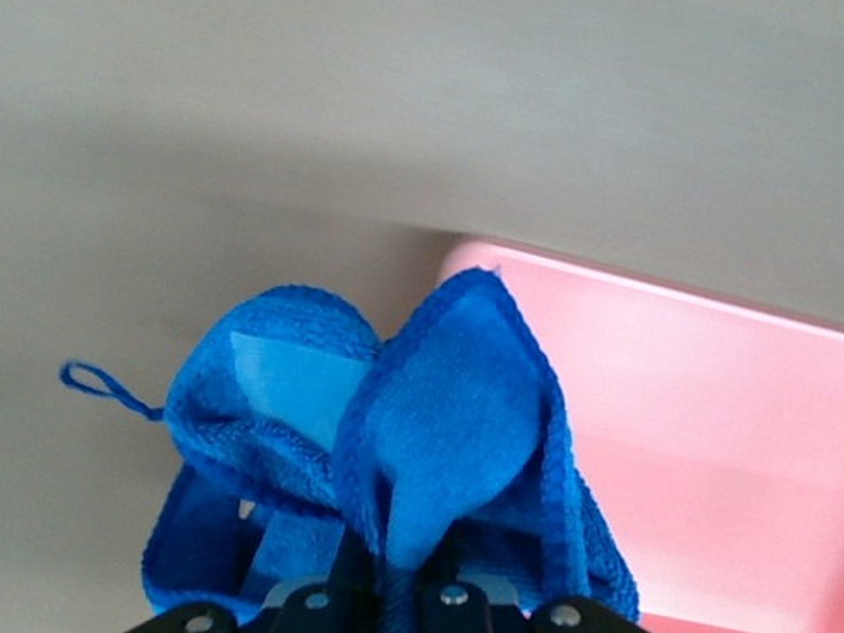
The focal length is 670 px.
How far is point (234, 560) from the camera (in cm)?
16.9
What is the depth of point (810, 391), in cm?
40.3
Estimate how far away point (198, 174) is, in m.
0.364
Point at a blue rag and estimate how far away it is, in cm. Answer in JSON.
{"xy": [415, 438], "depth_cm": 13.8}
